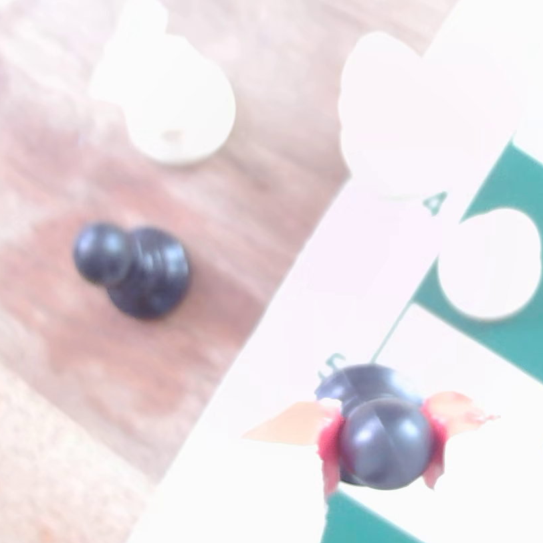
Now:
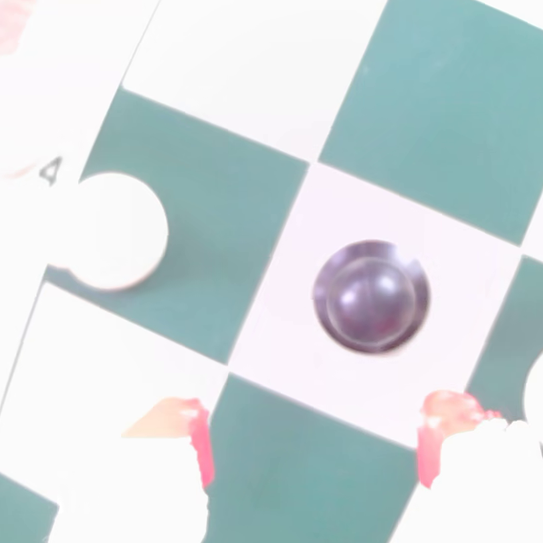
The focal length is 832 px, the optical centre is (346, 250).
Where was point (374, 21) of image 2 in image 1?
out of view
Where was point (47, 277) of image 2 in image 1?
[416, 299]
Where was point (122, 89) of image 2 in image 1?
[511, 145]
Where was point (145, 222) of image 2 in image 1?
[527, 265]
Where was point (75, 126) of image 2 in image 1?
[462, 169]
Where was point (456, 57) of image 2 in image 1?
out of view
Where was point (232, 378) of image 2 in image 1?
out of view
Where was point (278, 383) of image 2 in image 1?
out of view
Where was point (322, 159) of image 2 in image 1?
out of view
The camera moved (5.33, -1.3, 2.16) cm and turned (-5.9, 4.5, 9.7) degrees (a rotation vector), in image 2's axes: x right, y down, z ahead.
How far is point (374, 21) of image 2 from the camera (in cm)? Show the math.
In image 1: out of view, so can't triangulate
Estimated depth ≈ 13.5 cm
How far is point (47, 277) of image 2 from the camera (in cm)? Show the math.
In image 1: (416, 299)
Lens distortion: too large to triangulate
Estimated depth ≈ 13.8 cm
